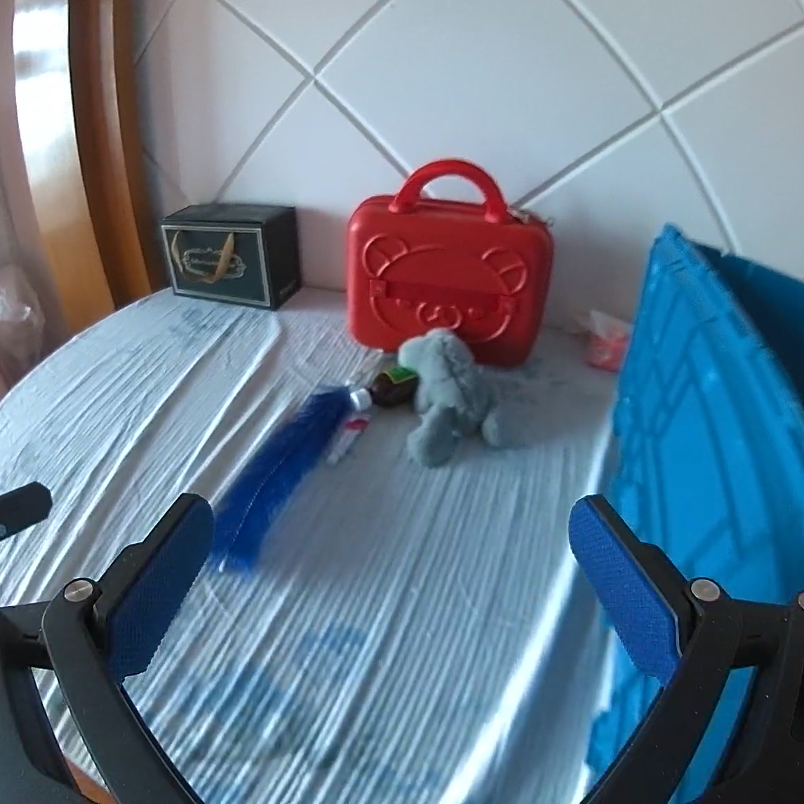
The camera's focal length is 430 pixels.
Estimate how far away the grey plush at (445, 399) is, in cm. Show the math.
True size: about 14.0 cm
Endpoints: (425, 334), (459, 442)
Size in pixels = sqrt((459 - 425)^2 + (442 - 334)^2) = 113 px
Distance = focal length * true size / size in pixels = 430 * 14.0 / 113 = 53.3 cm
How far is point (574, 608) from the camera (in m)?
0.335
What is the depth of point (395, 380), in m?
0.548
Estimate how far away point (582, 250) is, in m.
0.649
